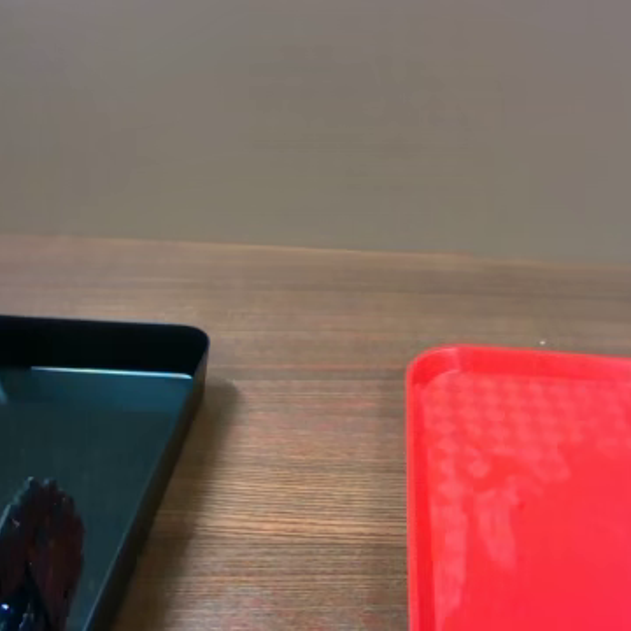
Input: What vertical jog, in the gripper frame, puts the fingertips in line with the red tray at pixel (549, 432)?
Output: Down 0.160 meters.
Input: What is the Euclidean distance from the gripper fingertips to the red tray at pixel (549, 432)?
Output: 0.307 meters.
